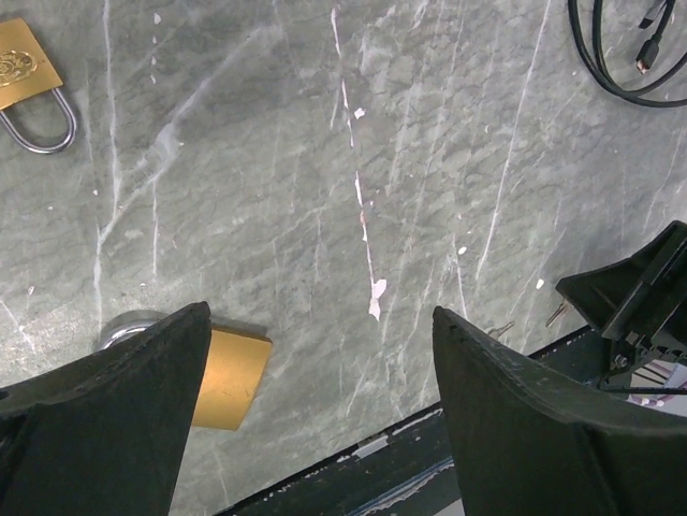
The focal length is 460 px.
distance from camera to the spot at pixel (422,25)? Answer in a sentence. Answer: The range from the camera to the spot at pixel (422,25) is 0.306 meters.
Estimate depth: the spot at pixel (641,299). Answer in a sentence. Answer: The camera sees the spot at pixel (641,299) at a depth of 0.352 meters.
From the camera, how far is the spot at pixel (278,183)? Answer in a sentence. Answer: From the viewpoint of this photo, the spot at pixel (278,183) is 0.290 meters away.
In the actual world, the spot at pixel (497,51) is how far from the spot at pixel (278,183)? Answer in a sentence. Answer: Measured point to point, the spot at pixel (497,51) and the spot at pixel (278,183) are 0.191 meters apart.
